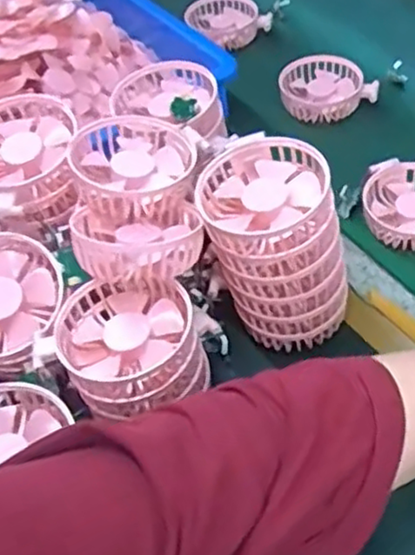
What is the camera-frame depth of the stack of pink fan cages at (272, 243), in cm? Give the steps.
Edges: (251, 135), (291, 351)
True size parallel to the image plane ≈ 16.5 cm
Apparent size = √((291 − 251)² + (351 − 135)²) = 220 px
Focal length ≈ 690 px
Depth = focal length × true size ÷ apparent size = 690 × 16.5 ÷ 220 = 51.8 cm
